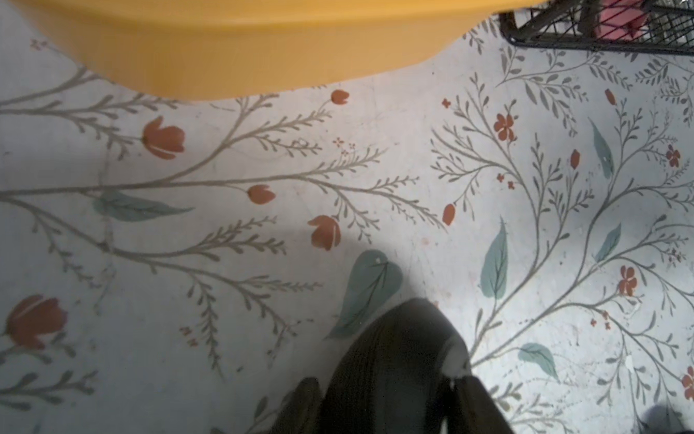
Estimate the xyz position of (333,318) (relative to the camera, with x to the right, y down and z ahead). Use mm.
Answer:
(-4, 32, 121)

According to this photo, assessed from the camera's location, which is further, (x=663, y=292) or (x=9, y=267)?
(x=663, y=292)

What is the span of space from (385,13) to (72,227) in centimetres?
9.6

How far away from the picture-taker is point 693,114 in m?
0.205

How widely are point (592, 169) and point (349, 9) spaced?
0.169 metres

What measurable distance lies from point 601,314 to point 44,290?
0.215 m

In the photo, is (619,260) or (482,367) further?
(619,260)

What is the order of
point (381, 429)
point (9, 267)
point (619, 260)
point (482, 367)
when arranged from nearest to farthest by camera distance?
point (381, 429) < point (9, 267) < point (482, 367) < point (619, 260)

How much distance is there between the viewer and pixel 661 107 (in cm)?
19.3

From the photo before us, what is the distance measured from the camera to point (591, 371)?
15.7 cm

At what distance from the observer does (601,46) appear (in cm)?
16.9

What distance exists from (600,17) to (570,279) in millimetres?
131

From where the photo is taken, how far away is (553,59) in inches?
6.51

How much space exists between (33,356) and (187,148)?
0.061 m

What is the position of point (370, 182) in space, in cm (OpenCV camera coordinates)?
(0.9, -1.2, 12.8)

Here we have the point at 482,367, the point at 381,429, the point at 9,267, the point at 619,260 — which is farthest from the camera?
the point at 619,260

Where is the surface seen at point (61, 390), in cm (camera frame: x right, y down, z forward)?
(-7.1, 4.0, 9.8)

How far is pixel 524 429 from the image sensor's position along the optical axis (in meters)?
0.142

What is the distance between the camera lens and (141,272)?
0.105 m

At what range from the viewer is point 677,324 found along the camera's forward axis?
0.596ft

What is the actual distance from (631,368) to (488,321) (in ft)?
0.316

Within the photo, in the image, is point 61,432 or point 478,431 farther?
point 61,432

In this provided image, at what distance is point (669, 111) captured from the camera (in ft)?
0.643
